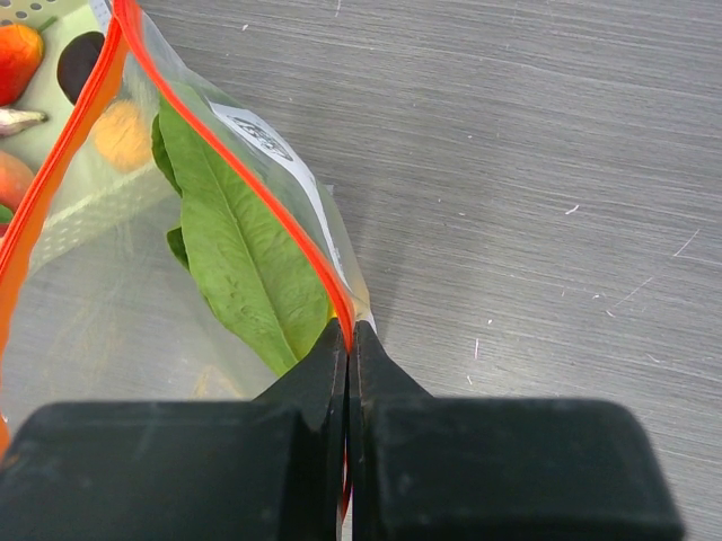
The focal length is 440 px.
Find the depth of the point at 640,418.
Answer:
That's 35.2 centimeters.
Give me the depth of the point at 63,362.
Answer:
The point at 63,362 sits about 39.7 centimeters away.
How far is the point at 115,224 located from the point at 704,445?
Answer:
I get 52.5 centimeters.
